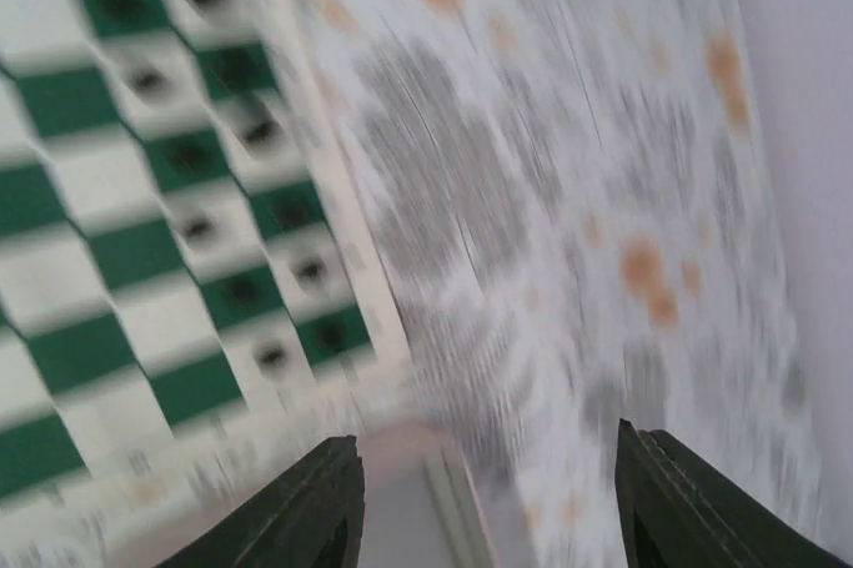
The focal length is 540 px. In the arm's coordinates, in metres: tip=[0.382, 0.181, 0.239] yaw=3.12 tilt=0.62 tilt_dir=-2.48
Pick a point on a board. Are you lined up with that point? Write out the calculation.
Board: pixel (177, 308)
Going straight down, the gripper lands at: (306, 312)
Error right in the image ≈ -0.062 m
Error up in the image ≈ 0.006 m
Image right, in the arm's axes = (cos(yaw), sin(yaw)) = (cos(3.12), sin(3.12)) = (-1.000, 0.022)
Image up, in the arm's axes = (-sin(yaw), cos(yaw)) = (-0.022, -1.000)
Move = error right × image right + error up × image up = -0.062 × (-1.000, 0.022) + 0.006 × (-0.022, -1.000) = (0.062, -0.007) m
Goal = tip + move = (0.382, 0.181) + (0.062, -0.007) = (0.444, 0.174) m
Distance to move = √(0.062² + (-0.007)²) = 0.062 m
Lined up (within 0.02 m)? 0.062 ≥ 0.02, so no
